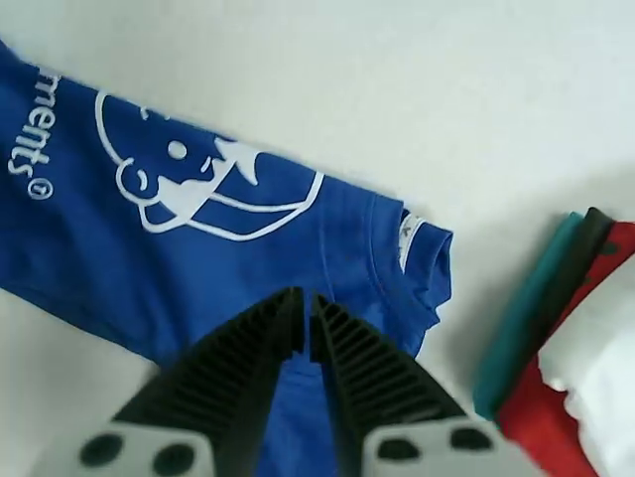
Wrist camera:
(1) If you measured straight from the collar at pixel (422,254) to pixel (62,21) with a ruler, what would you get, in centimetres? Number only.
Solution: 25.2
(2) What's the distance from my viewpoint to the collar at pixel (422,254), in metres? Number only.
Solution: 0.267
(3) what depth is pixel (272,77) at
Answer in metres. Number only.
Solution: 0.270
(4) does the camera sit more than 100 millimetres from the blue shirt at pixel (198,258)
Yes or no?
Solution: Yes.
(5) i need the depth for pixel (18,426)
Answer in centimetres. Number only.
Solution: 26.5
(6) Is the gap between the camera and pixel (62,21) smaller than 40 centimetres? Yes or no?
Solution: Yes.
